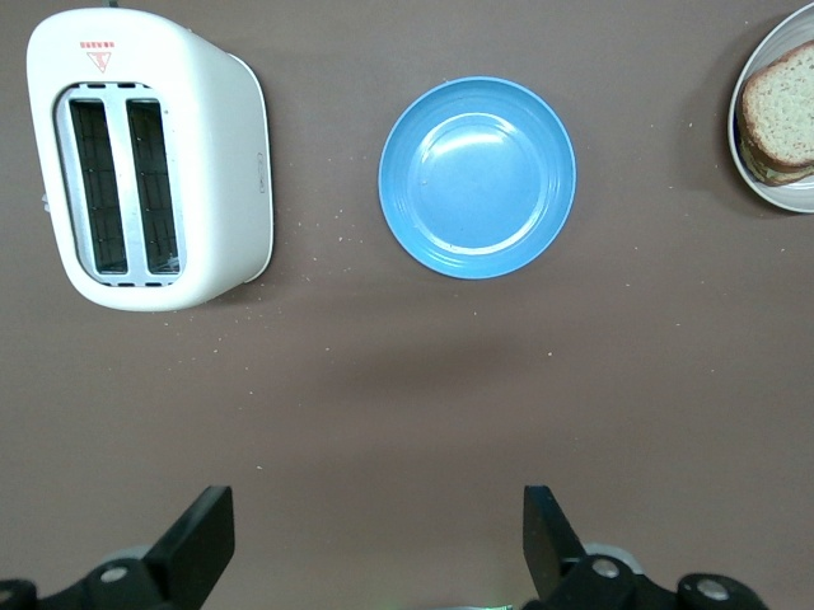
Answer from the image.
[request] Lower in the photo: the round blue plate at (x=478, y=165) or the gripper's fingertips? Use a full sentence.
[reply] The gripper's fingertips are lower in the photo.
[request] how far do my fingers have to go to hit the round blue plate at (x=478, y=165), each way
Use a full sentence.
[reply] The hand-frame displacement from the fingertips to the round blue plate is 7.9 cm to the right, 18.1 cm up and 36.1 cm forward.
